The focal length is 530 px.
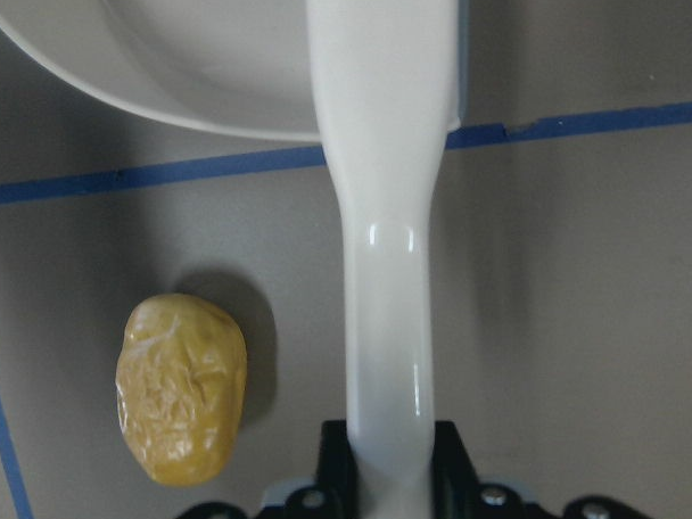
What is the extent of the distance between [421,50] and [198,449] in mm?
199

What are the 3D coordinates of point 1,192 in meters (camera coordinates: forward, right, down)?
(0.274, -0.178, -0.035)

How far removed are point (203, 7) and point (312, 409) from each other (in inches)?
8.25

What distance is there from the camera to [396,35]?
13.6cm

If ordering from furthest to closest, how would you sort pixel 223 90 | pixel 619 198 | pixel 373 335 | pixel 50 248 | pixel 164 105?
pixel 50 248 > pixel 619 198 > pixel 223 90 > pixel 164 105 > pixel 373 335

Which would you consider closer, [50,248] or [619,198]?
[619,198]

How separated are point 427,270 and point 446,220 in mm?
126

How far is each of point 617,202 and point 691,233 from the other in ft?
0.136

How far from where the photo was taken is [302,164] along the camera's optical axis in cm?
26.3

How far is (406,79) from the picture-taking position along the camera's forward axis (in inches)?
5.42

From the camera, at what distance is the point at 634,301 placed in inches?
10.62

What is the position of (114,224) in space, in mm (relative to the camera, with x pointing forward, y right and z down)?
(275, -120, -18)

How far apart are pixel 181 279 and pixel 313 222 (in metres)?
0.078

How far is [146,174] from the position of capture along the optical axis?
0.879 feet

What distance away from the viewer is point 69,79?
179 mm

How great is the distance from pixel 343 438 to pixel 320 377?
14.7cm

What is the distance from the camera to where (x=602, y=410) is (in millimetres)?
285

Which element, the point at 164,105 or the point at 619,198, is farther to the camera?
the point at 619,198

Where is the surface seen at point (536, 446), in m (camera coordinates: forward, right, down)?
(0.292, 0.106, 0.105)

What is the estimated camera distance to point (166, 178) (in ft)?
0.879

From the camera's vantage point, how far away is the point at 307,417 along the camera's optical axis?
0.296m

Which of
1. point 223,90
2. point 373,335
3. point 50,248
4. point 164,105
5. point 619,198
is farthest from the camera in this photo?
point 50,248

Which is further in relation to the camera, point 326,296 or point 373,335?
point 326,296
